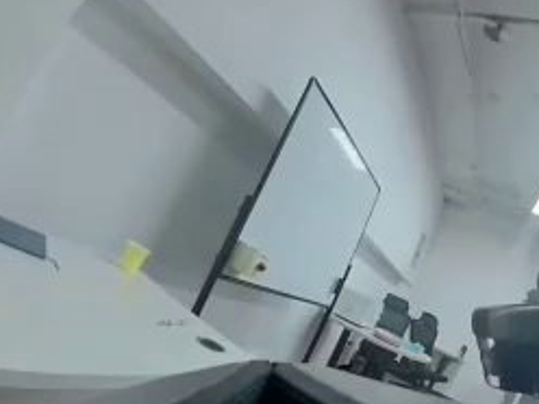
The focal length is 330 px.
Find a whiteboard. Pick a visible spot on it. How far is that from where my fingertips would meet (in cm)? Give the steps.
Where the fingertips would meet: pixel (290, 357), depth ≈ 11.0 cm
Whiteboard: pixel (316, 198), depth ≈ 159.6 cm
Forward = object depth - fingertip depth = 159.6 - 11.0 = 148.6 cm
Right of the fingertips ≈ 22.8 cm
Down from the fingertips ≈ -9.5 cm
Distance = sqrt(forward^2 + right^2 + down^2) = sqrt(148.6^2 + 22.8^2 + (-9.5)^2) = 150.6 cm
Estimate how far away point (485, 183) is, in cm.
449.5
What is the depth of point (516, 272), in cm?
417.0
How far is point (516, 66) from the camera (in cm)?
244.6
